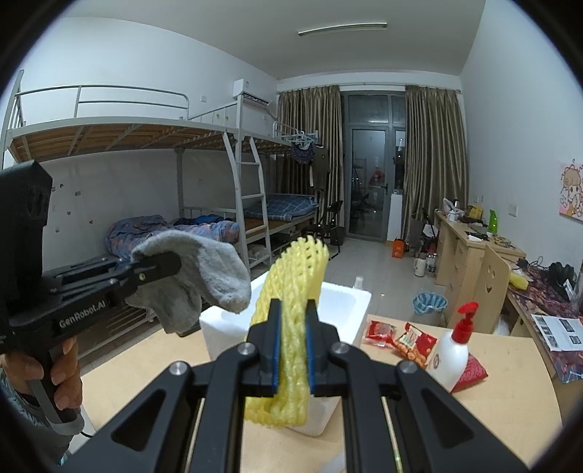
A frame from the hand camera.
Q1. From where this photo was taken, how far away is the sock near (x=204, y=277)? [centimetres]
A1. 17 centimetres

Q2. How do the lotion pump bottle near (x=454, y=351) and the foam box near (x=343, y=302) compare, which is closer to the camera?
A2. the lotion pump bottle

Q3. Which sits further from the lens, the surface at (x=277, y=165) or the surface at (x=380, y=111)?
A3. the surface at (x=277, y=165)

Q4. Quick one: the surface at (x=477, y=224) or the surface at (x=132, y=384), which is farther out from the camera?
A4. the surface at (x=477, y=224)

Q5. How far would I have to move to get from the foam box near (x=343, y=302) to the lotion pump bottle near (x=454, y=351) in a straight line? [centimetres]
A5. 18 centimetres

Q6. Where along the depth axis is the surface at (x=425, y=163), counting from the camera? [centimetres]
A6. 280 centimetres

